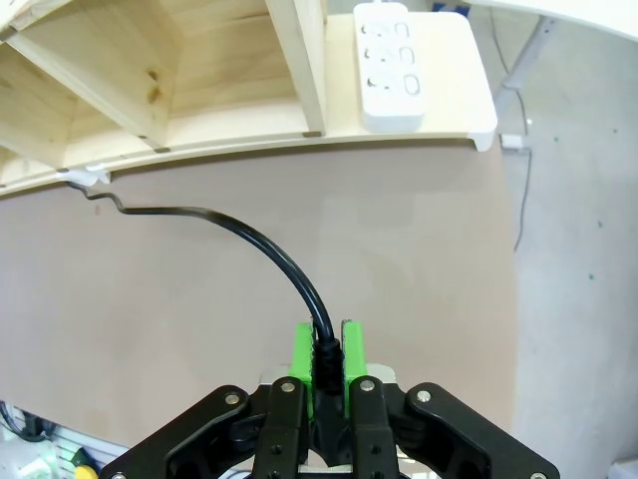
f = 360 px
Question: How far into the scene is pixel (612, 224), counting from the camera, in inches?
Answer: About 49.2 in from the camera.

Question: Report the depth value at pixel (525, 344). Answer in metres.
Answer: 1.232 m.

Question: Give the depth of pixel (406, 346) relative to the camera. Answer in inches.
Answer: About 16.1 in from the camera.

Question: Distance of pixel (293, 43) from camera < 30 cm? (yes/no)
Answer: Yes.

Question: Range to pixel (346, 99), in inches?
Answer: 16.0 in from the camera.

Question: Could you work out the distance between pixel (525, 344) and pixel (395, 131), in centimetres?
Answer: ~122.8 cm

